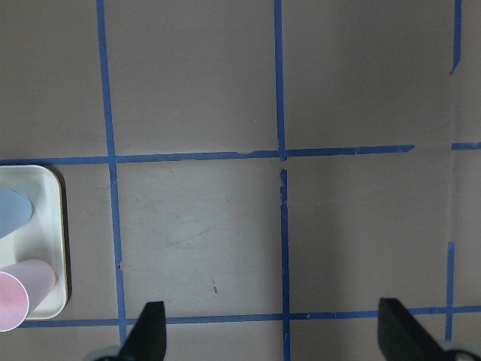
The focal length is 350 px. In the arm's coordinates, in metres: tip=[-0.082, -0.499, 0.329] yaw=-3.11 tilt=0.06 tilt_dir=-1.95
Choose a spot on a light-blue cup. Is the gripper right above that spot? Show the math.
Light-blue cup: pixel (16, 204)
Going straight down, the gripper lands at: (247, 209)
Offset right in the picture ≈ -0.307 m
Offset up in the picture ≈ 0.018 m
Picture right, in the arm's axes = (cos(yaw), sin(yaw)) = (cos(-3.11), sin(-3.11)) = (-1.000, -0.032)
Picture up, in the arm's axes = (-sin(yaw), cos(yaw)) = (0.032, -1.000)
Move = offset right * picture right + offset up * picture up = -0.307 * (-1.000, -0.032) + 0.018 * (0.032, -1.000) = (0.308, -0.008) m
Target = tip + move = (-0.082, -0.499) + (0.308, -0.008) = (0.226, -0.507) m
Length of the move = sqrt(0.308^2 + (-0.008)^2) = 0.308 m
Lined up (within 0.02 m)? 0.308 >= 0.02, so no
